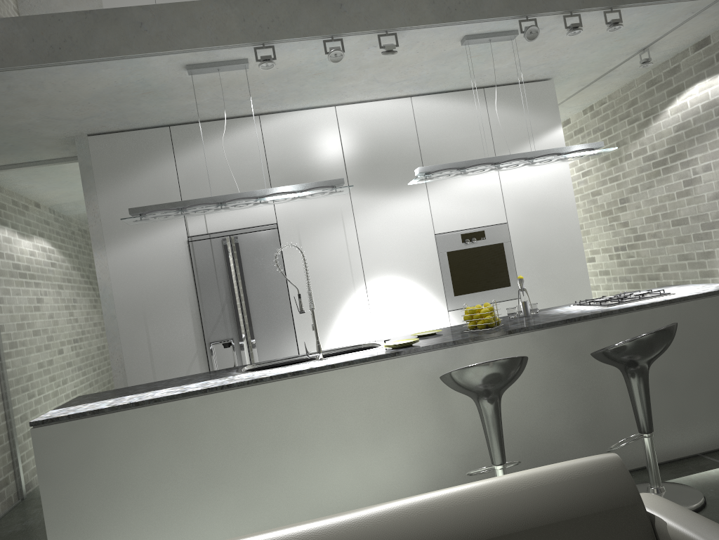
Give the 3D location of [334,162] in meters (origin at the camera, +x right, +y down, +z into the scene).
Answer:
(-0.22, -0.94, 5.48)

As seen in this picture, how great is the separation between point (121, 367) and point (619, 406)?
12.4ft

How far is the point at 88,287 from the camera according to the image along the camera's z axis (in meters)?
5.72

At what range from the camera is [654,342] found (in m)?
3.08

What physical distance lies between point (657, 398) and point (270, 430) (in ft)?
7.67

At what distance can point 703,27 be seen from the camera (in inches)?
203

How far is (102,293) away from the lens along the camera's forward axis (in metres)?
5.12

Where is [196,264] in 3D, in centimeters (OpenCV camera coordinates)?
(-137, -4, 521)

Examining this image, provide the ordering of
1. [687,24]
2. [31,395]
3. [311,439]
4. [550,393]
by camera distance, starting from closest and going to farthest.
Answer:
[311,439]
[550,393]
[687,24]
[31,395]

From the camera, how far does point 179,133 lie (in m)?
5.28

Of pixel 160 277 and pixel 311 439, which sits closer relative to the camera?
pixel 311 439

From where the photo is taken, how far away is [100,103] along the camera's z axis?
452 cm

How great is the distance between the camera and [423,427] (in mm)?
3557

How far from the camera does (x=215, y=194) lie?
5.30 m

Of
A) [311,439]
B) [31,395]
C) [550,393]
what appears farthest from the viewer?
[31,395]

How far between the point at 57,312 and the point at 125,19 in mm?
2980

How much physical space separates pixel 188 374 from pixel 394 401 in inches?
91.6

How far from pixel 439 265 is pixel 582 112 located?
327 cm

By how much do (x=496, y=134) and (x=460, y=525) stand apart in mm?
4481

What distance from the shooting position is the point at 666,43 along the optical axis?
5414mm

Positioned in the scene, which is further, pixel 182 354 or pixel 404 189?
pixel 404 189

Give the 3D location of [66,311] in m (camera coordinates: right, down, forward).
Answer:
(-2.67, 0.37, 5.68)

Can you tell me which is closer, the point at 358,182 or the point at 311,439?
the point at 311,439
